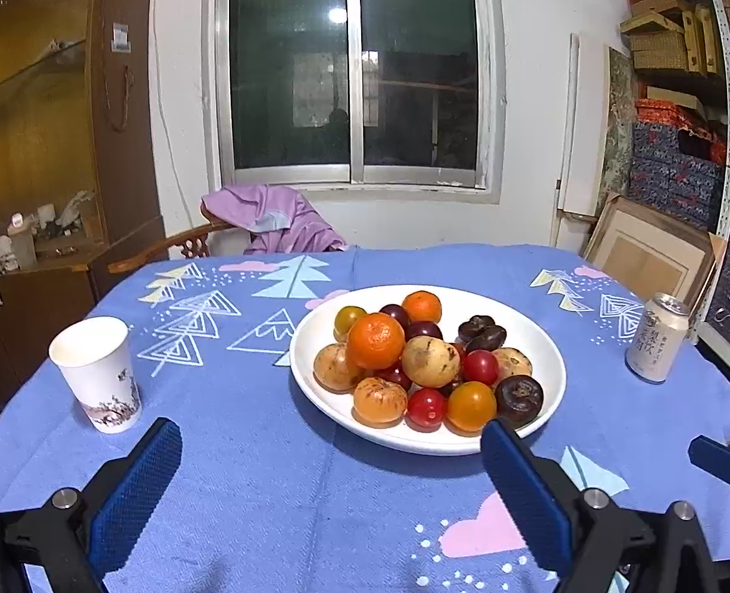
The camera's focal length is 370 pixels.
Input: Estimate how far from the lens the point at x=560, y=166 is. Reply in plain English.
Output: It's roughly 1364 mm from the lens.
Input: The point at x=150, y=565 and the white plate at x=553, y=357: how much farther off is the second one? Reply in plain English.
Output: Estimated 170 mm.
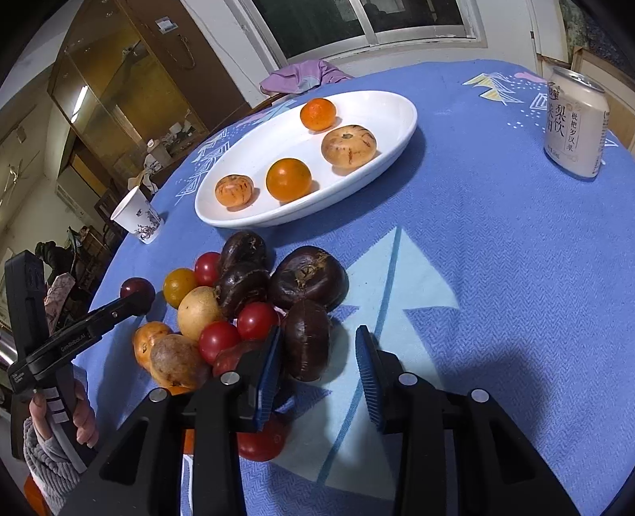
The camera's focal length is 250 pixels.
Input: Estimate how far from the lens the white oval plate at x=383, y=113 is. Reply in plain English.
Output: It's roughly 245 mm from the lens.
